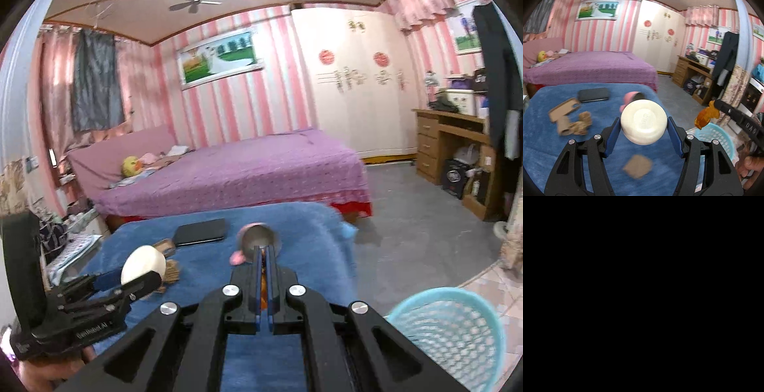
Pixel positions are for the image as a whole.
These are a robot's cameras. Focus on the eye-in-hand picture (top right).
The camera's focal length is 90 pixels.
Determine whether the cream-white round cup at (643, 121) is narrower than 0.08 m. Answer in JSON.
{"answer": true}
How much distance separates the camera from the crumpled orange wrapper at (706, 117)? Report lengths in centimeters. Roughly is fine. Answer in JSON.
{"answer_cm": 15}
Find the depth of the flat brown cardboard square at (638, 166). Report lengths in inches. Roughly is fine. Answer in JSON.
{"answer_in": 7}
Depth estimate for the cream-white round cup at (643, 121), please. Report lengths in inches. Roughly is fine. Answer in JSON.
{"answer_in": 4}
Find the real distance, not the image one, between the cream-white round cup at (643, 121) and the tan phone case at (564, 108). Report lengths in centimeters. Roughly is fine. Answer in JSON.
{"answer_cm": 36}
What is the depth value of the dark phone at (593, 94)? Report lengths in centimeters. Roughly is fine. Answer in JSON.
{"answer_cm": 37}
